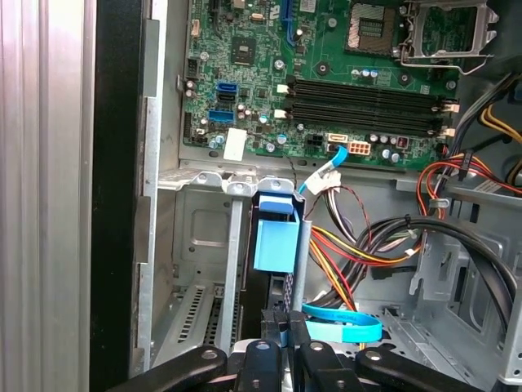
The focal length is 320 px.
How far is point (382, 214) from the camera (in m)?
0.323
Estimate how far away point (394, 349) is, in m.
0.271
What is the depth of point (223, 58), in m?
0.283
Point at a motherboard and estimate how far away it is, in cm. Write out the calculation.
Position in the image: (307, 77)
Edge pixels: (184, 72), (456, 87)
Span in the image = sqrt((456 - 184)^2 + (87 - 72)^2) = 272 px
Actual span ≈ 24.5 cm
Distance from the camera = focal length * actual span / span in the image = 320 * 24.5 / 272 = 28.8 cm
